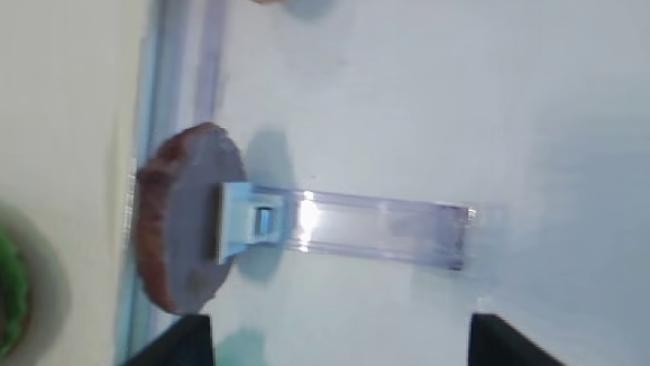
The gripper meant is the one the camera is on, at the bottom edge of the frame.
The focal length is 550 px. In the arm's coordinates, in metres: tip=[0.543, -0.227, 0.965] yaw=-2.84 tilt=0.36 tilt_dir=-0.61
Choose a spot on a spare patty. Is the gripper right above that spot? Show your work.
Spare patty: at (181, 216)
Where the gripper would land: (411, 254)
Error right in the image ~ -0.090 m
Error up in the image ~ 0.024 m
Image right, in the arm's axes = (cos(yaw), sin(yaw)) = (cos(-2.84), sin(-2.84)) = (-0.955, -0.297)
Image up, in the arm's axes = (-sin(yaw), cos(yaw)) = (0.297, -0.955)
Move = error right * image right + error up * image up = -0.090 * (-0.955, -0.297) + 0.024 * (0.297, -0.955) = (0.093, 0.004) m
Goal = tip + move = (0.543, -0.227) + (0.093, 0.004) = (0.636, -0.223) m
Distance to move = sqrt(0.093**2 + 0.004**2) = 0.093 m
Lined up (within 0.02 m)? 0.093 >= 0.02, so no
